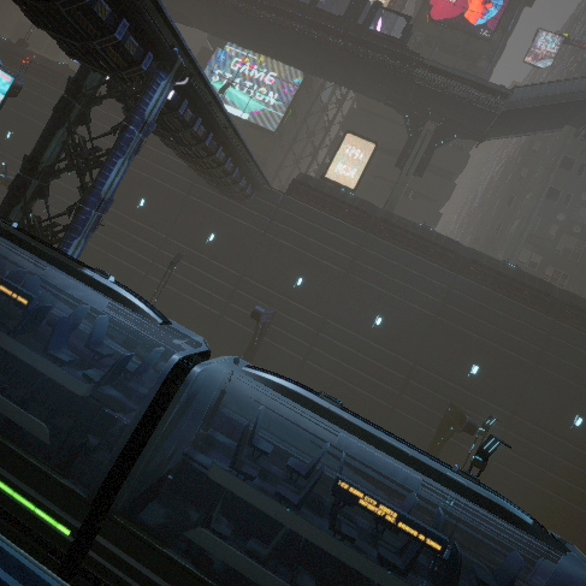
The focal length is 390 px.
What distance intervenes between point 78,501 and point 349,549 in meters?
4.57

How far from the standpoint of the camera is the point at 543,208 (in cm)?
3168

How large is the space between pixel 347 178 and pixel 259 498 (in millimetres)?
32248

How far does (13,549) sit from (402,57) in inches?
1163

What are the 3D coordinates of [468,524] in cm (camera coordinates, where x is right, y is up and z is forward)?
(907, -1177, 2063)

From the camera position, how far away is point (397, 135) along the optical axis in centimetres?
3463

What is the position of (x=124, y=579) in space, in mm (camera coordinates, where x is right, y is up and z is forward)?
(-2709, -4585, 6696)

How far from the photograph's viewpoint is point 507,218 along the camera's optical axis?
3630cm

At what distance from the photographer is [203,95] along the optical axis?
47.8 ft

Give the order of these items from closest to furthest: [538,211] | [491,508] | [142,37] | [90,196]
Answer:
[491,508] < [142,37] < [90,196] < [538,211]

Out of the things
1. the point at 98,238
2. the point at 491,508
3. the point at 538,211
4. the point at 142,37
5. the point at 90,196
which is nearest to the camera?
the point at 491,508

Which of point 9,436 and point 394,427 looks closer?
point 9,436

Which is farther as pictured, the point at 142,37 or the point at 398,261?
the point at 398,261

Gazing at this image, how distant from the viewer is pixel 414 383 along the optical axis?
23144 mm

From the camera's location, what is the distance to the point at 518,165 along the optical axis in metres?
36.7

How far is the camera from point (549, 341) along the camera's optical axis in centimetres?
2216

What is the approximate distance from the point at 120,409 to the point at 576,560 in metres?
9.02

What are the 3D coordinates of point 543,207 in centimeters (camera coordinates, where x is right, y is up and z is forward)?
(2127, 733, 3167)

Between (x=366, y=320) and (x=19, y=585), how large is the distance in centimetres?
1942

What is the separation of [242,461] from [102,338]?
4.54m

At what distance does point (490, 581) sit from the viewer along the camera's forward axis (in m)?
7.60

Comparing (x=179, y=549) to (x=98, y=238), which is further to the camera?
(x=98, y=238)

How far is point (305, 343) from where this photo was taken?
79.4 ft
